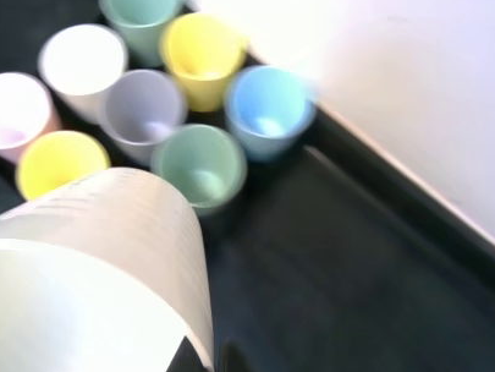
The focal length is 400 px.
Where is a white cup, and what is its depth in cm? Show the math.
Pixel: (82, 60)
Edges: (62, 98), (101, 26)
Apparent size = √((101 - 62)² + (98 - 26)²) = 82 px
True size ≈ 7.9 cm
Distance = focal length × true size / apparent size = 400 × 7.9 / 82 = 38.5 cm
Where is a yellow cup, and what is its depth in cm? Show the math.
Pixel: (202, 47)
Edges: (161, 41), (231, 78)
Apparent size = √((231 - 161)² + (78 - 41)²) = 79 px
True size ≈ 7.5 cm
Distance = focal length × true size / apparent size = 400 × 7.5 / 79 = 38.0 cm
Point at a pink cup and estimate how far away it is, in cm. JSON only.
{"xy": [6, 111], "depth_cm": 38.0}
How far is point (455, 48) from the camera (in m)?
0.28
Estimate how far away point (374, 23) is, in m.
0.30
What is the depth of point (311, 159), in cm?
44.2
